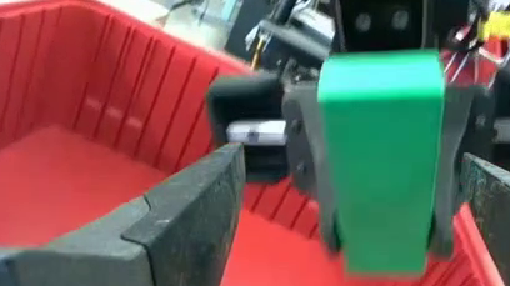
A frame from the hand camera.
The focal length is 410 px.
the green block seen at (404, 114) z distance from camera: 0.129 meters
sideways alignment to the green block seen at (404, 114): right 0.019 meters
